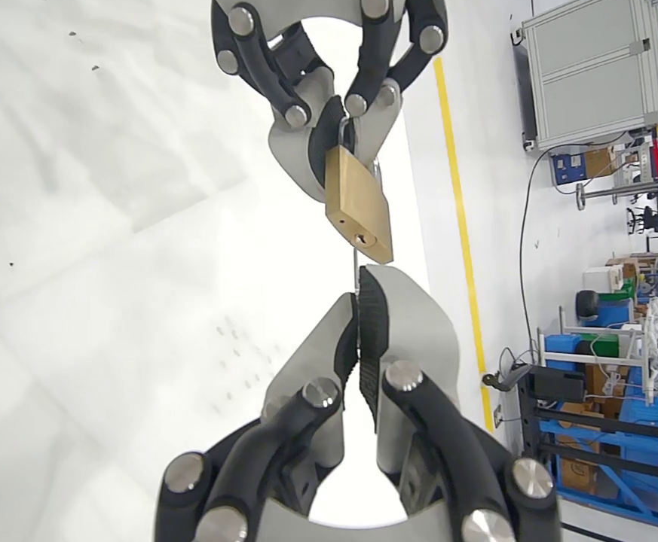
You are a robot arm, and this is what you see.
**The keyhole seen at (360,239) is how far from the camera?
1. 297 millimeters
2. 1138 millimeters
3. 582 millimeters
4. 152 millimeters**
4

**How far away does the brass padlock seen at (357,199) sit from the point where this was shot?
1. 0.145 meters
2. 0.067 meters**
1

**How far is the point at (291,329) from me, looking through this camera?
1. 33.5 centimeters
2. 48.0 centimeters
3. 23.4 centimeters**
1

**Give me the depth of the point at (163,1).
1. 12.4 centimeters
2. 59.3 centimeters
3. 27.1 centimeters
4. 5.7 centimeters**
3

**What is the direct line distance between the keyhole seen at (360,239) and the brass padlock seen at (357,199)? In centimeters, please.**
1.7 centimeters

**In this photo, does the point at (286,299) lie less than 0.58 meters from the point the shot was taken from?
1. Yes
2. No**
1

